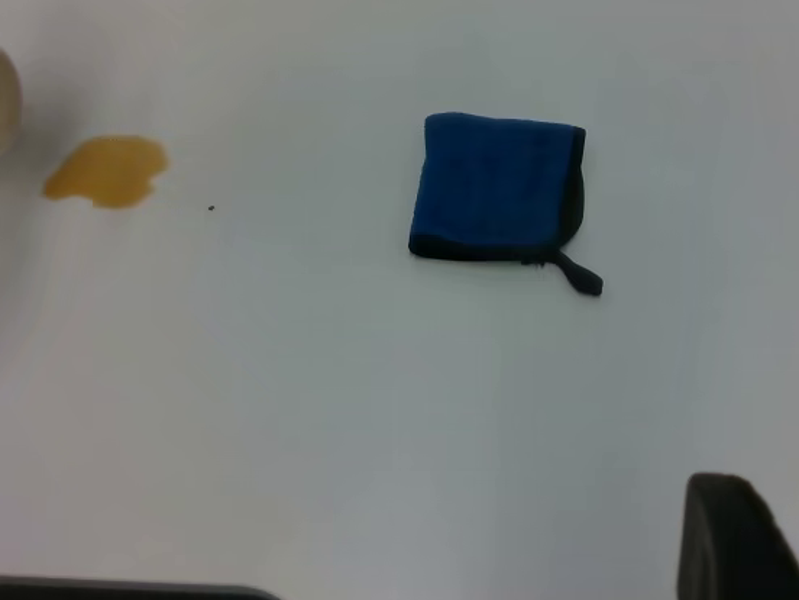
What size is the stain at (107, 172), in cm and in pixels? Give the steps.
True size ~ 6.9 cm
Opposite edges: (57, 172), (161, 172)
Size in the image = 161 - 57 = 104 px
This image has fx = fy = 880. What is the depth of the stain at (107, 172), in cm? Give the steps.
Distance from the camera = focal length * true size / size in the image = 880 * 6.9 / 104 = 58.4 cm
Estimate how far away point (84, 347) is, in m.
0.530
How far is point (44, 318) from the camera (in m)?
0.540
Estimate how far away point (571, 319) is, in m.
0.539
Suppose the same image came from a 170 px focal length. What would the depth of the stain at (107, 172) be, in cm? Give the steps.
Distance from the camera = focal length * true size / size in the image = 170 * 6.9 / 104 = 11.3 cm
